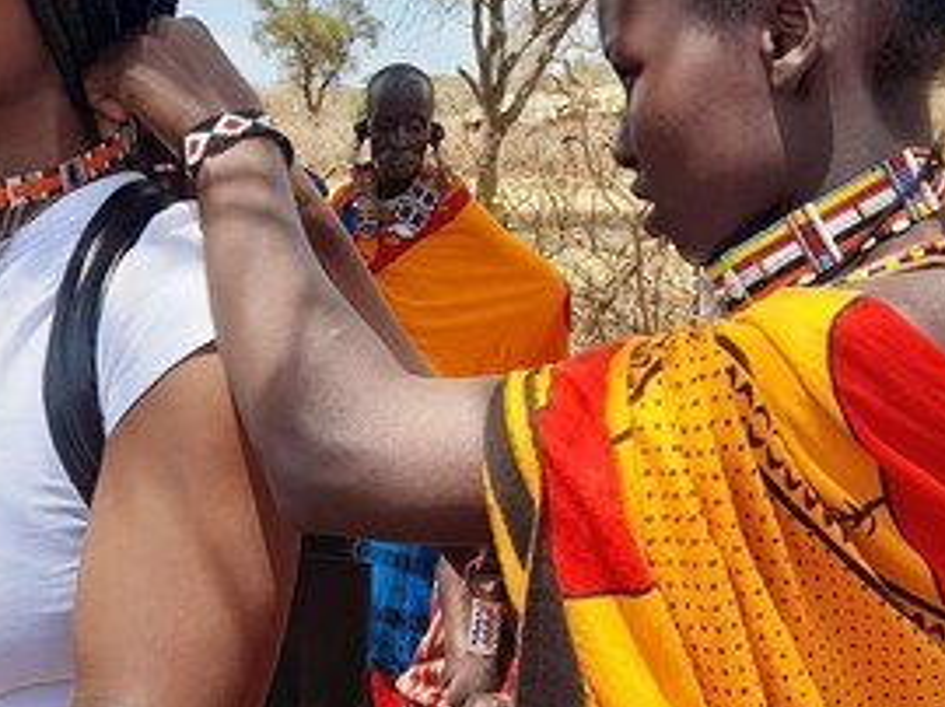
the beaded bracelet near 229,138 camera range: 1.23 m
